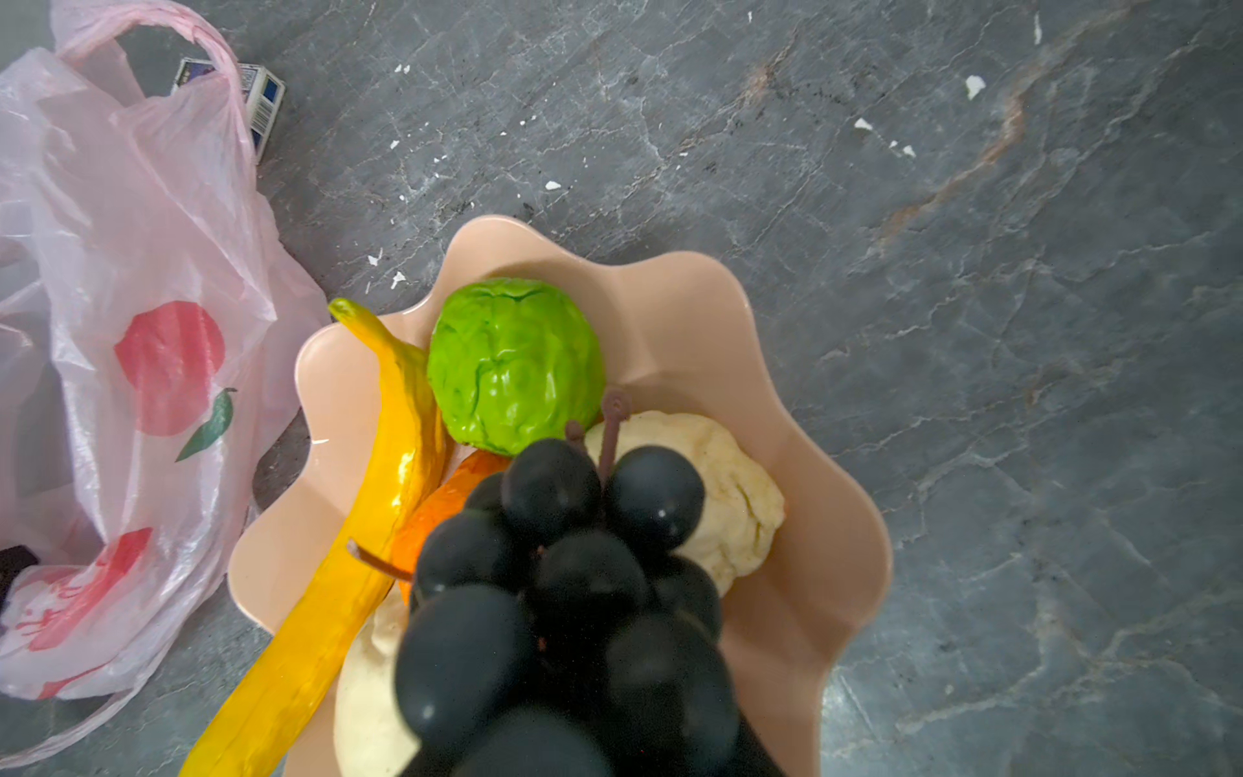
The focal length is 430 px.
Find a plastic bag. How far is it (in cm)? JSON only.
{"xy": [166, 303], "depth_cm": 18.4}
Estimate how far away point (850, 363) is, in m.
0.200
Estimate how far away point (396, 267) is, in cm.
27.8
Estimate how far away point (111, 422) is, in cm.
16.9
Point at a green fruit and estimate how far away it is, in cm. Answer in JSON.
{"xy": [515, 362], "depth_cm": 14.8}
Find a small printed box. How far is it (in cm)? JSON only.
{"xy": [261, 85], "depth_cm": 31.3}
